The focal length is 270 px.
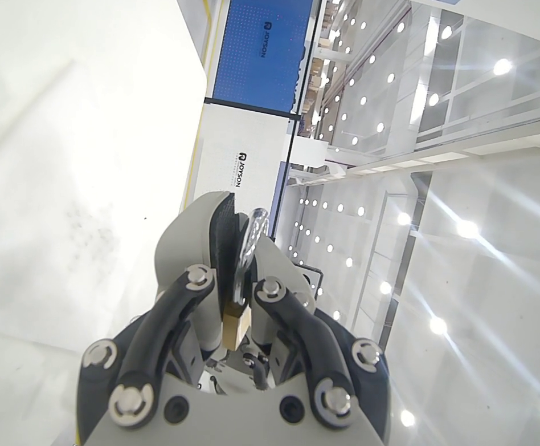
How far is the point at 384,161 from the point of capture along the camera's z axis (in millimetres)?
6481

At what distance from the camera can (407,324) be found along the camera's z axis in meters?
6.023

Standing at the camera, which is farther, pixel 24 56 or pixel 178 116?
pixel 178 116

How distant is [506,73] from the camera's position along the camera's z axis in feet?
13.661

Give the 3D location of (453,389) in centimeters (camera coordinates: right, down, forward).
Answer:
(330.3, 299.2, 504.2)

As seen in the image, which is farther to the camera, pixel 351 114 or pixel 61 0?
pixel 351 114

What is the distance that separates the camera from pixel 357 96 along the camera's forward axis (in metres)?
7.207

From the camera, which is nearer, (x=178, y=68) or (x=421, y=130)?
(x=178, y=68)

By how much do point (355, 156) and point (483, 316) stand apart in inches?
162.71

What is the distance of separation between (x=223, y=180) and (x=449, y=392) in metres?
5.564

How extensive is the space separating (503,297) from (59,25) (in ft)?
20.197

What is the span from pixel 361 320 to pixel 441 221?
3.072 metres

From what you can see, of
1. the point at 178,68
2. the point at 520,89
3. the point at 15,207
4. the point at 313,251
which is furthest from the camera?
the point at 313,251

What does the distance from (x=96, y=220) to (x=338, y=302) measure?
804.6cm

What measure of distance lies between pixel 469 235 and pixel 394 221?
161.4 centimetres

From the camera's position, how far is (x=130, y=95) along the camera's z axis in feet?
0.962

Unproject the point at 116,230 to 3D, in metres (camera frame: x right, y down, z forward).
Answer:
(-0.201, 0.009, 0.337)

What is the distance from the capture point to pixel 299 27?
9.439 feet

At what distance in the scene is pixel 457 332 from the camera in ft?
16.928

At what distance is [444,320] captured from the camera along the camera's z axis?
538.6 centimetres

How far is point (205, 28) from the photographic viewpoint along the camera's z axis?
2570 mm

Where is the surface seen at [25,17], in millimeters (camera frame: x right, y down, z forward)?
(-152, -128, 142)

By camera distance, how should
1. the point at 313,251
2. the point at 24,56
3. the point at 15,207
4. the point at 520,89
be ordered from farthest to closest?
1. the point at 313,251
2. the point at 520,89
3. the point at 15,207
4. the point at 24,56
